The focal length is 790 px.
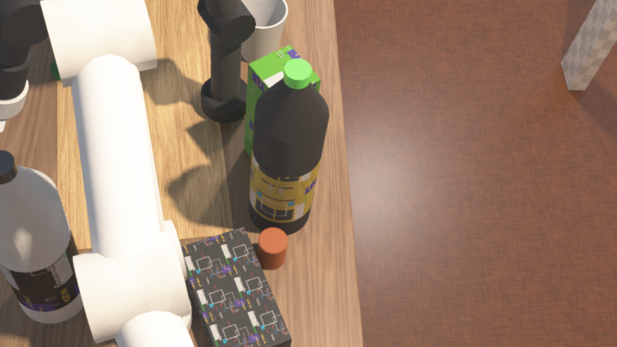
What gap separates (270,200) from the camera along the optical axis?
1.02 meters

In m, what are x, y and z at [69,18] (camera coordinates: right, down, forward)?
(-0.179, -0.116, 0.589)

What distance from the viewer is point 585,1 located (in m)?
2.66

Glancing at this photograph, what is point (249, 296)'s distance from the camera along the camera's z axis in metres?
1.01

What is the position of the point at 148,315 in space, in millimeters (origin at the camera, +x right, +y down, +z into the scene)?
(-120, 107, 592)

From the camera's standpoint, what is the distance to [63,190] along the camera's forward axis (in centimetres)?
110.3

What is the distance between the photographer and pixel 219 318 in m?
0.99

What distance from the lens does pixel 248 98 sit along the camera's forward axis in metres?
1.06

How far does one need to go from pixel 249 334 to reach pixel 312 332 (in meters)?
0.09

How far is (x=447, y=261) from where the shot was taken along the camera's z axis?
2081mm

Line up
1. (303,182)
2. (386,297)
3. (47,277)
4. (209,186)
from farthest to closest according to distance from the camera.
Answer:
(386,297) → (209,186) → (303,182) → (47,277)

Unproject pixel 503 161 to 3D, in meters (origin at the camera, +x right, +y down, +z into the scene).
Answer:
(0.563, -0.035, 2.271)

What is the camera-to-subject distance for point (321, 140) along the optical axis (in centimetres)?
93.4

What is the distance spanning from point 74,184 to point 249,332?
1.117 ft

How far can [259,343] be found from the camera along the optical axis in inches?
38.47

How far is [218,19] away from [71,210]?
1.099 feet

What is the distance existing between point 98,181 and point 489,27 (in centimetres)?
214.5

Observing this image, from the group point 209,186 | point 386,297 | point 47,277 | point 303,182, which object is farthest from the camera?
point 386,297

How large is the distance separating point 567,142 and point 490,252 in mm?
466

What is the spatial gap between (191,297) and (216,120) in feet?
0.93

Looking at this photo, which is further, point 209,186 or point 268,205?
point 209,186
